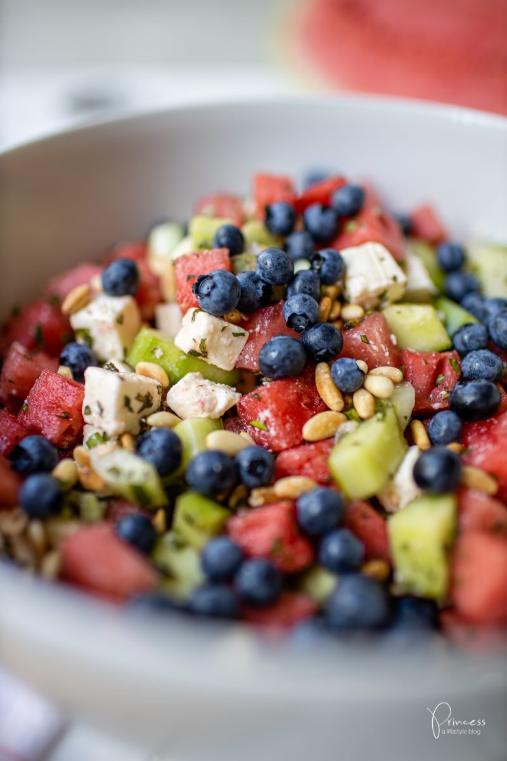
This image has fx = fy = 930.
**Does the red watermelon flesh at (54, 409) lie beyond 10 cm of the camera? Answer yes or no.**
Yes

**Could you estimate how far the pine nut at (328, 388) is from the camera, in cm?**
Depth: 26.8 cm.

**How far off is the blueberry at (357, 604) from whoever took this picture, in cm?**
Depth: 21.7 cm.

**which one is more distant the diced watermelon cube at (105, 563) or the diced cucumber at (174, 358)**
The diced cucumber is more distant.

**What distance separates the crumbled feta piece at (118, 400) from the camera, in cm?**
Its depth is about 25.7 cm.

**Please estimate how far the red watermelon flesh at (54, 409) lies from the blueberry at (357, 604). Report lengths in cm.**
Straight line: 10.5 cm.

**Where along the depth axis is the point at (102, 134), counting from the camera, in cm?**
Maybe 33.2 cm.

